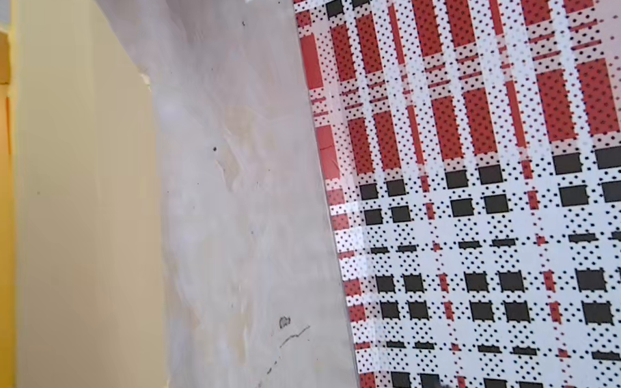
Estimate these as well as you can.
| point (276, 147)/point (384, 345) farther from lens | point (384, 345) |
| distance from camera to point (340, 147) | 24.5 inches |
| viewer distance to point (210, 340) | 12.8 inches |
